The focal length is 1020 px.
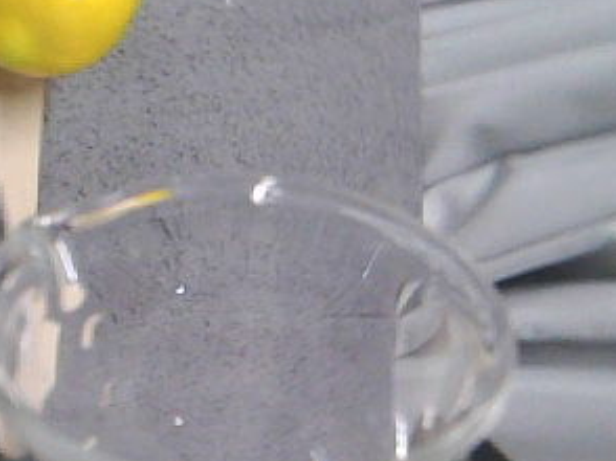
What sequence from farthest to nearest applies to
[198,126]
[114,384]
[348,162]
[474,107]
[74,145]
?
[474,107] → [348,162] → [198,126] → [74,145] → [114,384]

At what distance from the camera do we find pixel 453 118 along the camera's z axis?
2.087ft

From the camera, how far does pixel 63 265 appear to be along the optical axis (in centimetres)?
13.0

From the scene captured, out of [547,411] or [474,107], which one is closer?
[547,411]

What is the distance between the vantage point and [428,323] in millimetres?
182

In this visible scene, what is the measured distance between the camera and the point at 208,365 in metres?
0.17

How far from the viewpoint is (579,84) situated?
584 millimetres

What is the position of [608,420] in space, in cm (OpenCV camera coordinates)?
(16.0, 10.1, 56.4)

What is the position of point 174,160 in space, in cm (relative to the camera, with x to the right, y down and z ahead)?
(-6.0, -3.2, 46.2)

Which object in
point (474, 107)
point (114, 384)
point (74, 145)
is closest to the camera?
point (114, 384)

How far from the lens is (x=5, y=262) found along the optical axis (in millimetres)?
141

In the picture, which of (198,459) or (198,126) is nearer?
(198,459)

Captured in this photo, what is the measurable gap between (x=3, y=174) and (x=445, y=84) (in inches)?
13.91

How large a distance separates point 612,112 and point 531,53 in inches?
2.36

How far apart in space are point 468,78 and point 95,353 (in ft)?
1.68

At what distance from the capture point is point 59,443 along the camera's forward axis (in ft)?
0.30

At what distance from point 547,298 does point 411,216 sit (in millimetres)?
98

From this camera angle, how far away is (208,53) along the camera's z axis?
488 mm

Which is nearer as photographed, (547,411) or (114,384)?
(114,384)

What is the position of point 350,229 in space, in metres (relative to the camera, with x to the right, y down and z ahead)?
(0.008, 0.000, 0.204)

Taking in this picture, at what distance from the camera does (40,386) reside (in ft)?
0.49

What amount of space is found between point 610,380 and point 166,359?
0.45 meters

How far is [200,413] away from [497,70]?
1.620 ft
